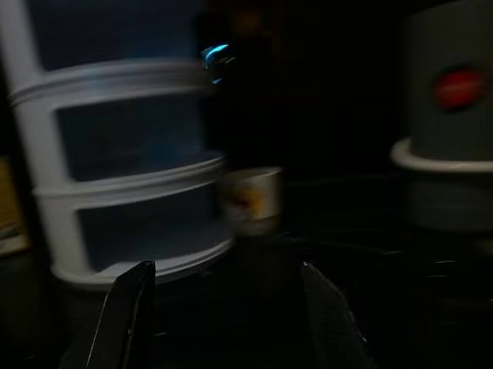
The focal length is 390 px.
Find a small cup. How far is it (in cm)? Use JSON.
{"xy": [251, 190], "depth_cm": 51.4}
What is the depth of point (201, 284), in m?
0.406
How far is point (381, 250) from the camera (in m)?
0.421
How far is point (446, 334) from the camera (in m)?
0.271
